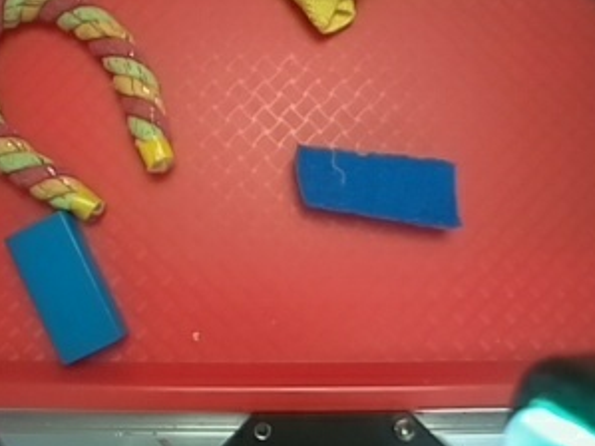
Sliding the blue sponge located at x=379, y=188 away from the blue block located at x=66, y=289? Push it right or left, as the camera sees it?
right

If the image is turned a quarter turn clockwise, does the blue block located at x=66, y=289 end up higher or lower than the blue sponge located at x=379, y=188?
higher

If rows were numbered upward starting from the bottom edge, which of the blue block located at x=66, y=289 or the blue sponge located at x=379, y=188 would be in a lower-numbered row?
the blue block

